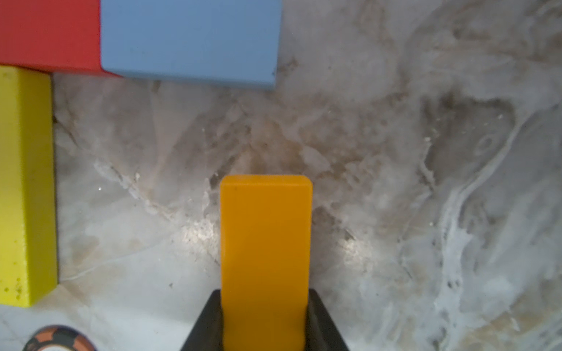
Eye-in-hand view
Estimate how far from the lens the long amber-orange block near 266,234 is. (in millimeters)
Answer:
78mm
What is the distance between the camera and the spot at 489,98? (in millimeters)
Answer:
95mm
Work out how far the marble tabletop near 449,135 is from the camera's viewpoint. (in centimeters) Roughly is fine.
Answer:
10cm
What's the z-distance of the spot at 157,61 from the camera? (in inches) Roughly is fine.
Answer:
3in
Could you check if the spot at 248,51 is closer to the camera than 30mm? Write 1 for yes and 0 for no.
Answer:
0
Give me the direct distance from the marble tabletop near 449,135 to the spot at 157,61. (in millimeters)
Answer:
109mm
